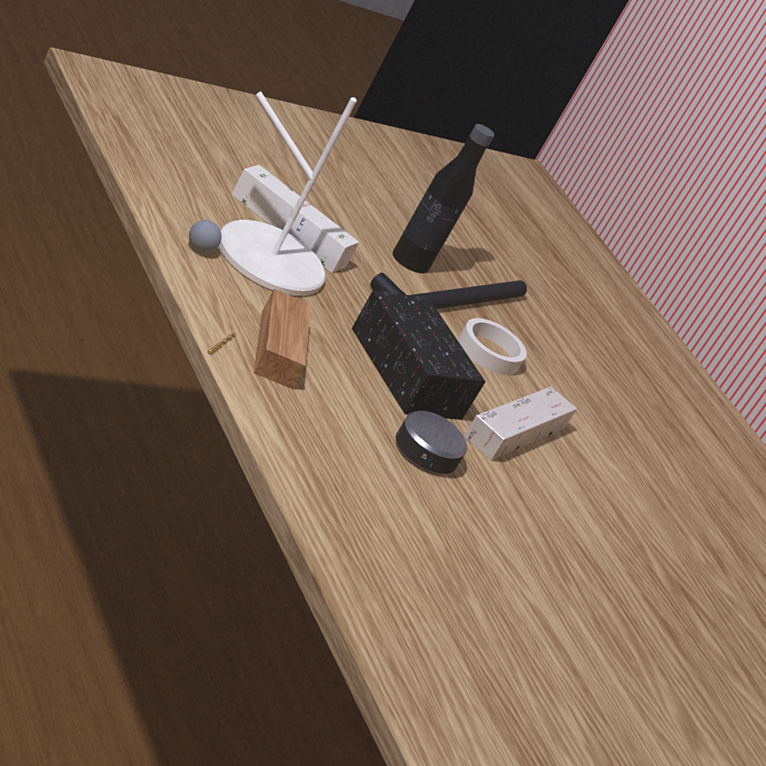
| the ball seen at [204, 236] distance from viewpoint | 220 cm |
| the box seen at [417, 355] depth estimate | 214 cm |
| nearer of the spot at [469, 398] and the spot at [204, 744] | The spot at [469, 398] |
